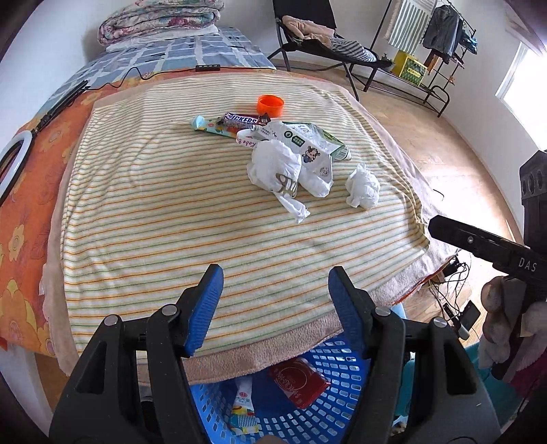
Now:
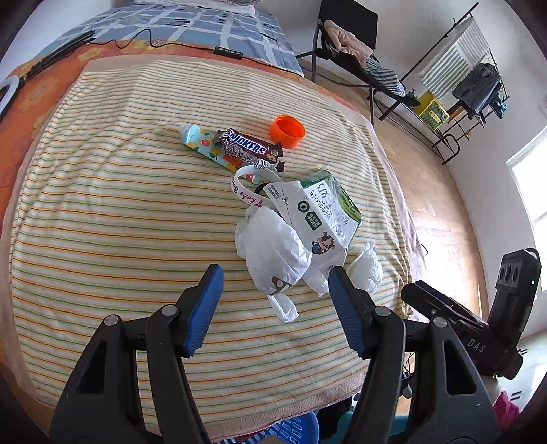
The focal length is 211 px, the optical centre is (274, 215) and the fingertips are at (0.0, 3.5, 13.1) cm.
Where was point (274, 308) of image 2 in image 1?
[287, 206]
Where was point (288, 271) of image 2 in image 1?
[285, 167]
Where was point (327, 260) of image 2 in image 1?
[317, 165]
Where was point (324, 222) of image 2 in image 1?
[307, 140]
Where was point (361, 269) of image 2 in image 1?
[356, 181]
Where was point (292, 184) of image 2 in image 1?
[277, 124]
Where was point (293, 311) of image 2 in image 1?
[304, 209]
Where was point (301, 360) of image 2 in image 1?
[328, 264]
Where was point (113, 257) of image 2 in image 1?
[159, 208]
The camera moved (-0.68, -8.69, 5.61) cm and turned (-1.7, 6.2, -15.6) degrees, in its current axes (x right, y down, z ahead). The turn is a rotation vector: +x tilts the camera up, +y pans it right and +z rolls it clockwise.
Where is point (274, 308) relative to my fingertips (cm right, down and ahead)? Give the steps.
In image 1: (287, 206)
Lens distortion: small
Without the rotation = (287, 206) rotated by (1.7, -6.2, 15.6) degrees = (267, 201)
Shift in y = 201 - 308 = -107 px
Pixels from centre = 201 - 215 = -14 px
Depth = (focal length · move down - pixels from centre · move ahead) / shift = (211 · (-8.69) - (-14) · 5.61) / (-107) = (-1833.59 - (-78.54)) / (-107) = -1755.05 / (-107) = 16.4 cm
Right of the camera ≈ 0.0 cm
Down from the camera ≈ 7.7 cm
Offset = (right, down, depth) - fingertips = (0.0, 7.7, 16.4) - (0.0, 3.5, 13.1) = (0.0, 4.2, 3.3) cm
Between the fingers? no
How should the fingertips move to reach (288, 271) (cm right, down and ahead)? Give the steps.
In image 1: (285, 167)
Lens distortion: small
Without the rotation = (285, 167) rotated by (1.7, -6.2, 15.6) degrees = (276, 162)
Shift in y = 162 - 271 = -109 px
Pixels from centre = 162 - 215 = -53 px
Depth = (focal length · move down - pixels from centre · move ahead) / shift = (211 · (-8.69) - (-53) · 5.61) / (-109) = (-1833.59 - (-297.33)) / (-109) = -1536.26 / (-109) = 14.1 cm
Right of the camera = (x - centre x) · depth / focal length = (288 - 274) · 14.1 / 211 = 0.9 cm
Down from the camera = (y - centre y) · depth / focal length = (271 - 215) · 14.1 / 211 = 3.7 cm
Offset = (right, down, depth) - fingertips = (0.9, 3.7, 14.1) - (0.0, 3.5, 13.1) = (0.9, 0.2, 1.0) cm
Between the fingers? maybe
